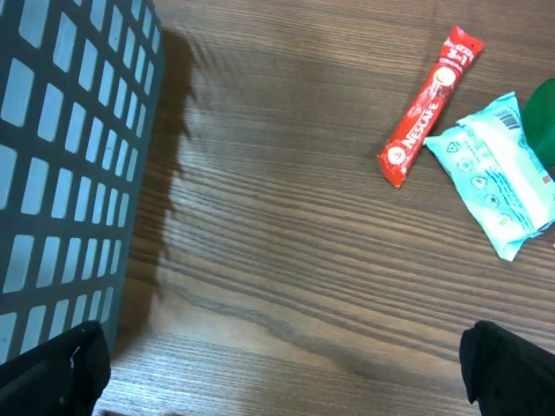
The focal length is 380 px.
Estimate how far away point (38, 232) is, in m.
0.18
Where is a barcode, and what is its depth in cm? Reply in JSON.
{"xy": [505, 116], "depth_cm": 30.1}
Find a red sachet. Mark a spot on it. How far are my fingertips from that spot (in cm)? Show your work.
Where the fingertips would meet: pixel (286, 341), depth ~ 9.5 cm
Red sachet: pixel (463, 47), depth ~ 33.3 cm
Ahead = object depth - fingertip depth = 33.3 - 9.5 = 23.8 cm
Right of the fingertips ~ 15.6 cm
Down from the fingertips ~ -17.7 cm
Straight-line distance = sqrt(ahead**2 + right**2 + down**2) = sqrt(23.8**2 + 15.6**2 + (-17.7)**2) = 33.5 cm
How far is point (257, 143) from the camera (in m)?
0.34
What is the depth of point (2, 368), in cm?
6.8
